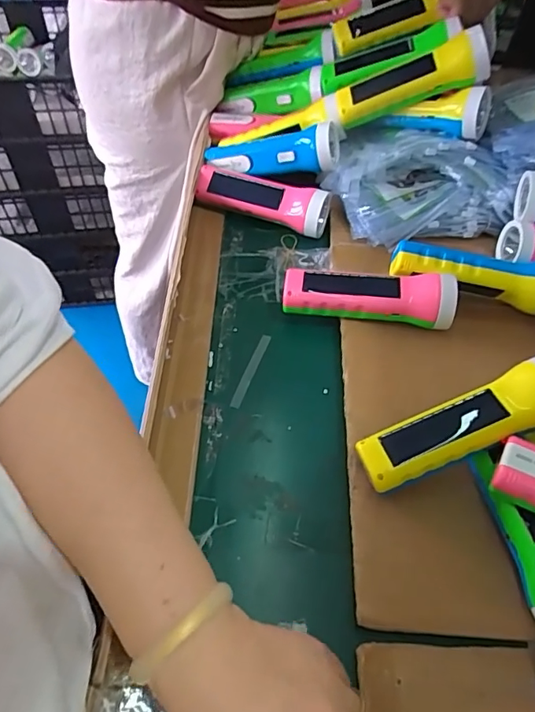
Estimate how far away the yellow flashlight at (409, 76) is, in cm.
56.9
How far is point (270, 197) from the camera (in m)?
0.593
